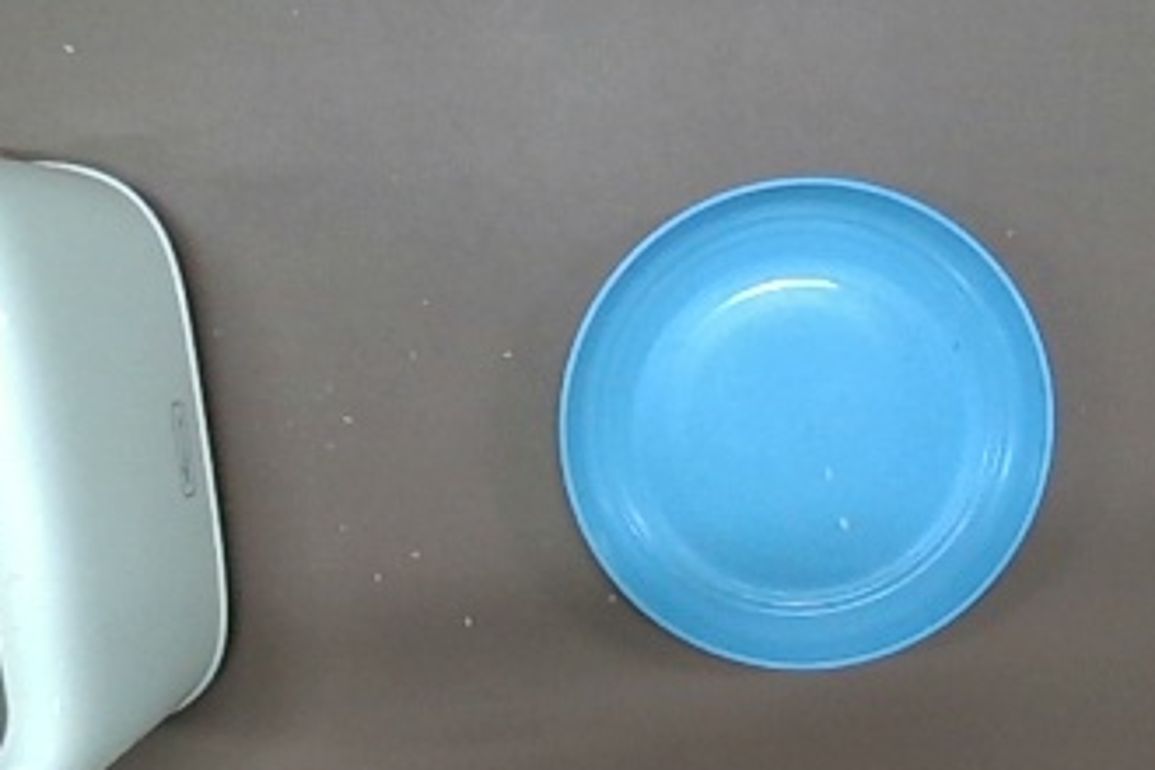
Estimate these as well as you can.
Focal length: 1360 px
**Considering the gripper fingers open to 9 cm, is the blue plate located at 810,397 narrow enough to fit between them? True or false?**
False.

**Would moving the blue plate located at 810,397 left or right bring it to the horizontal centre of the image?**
left

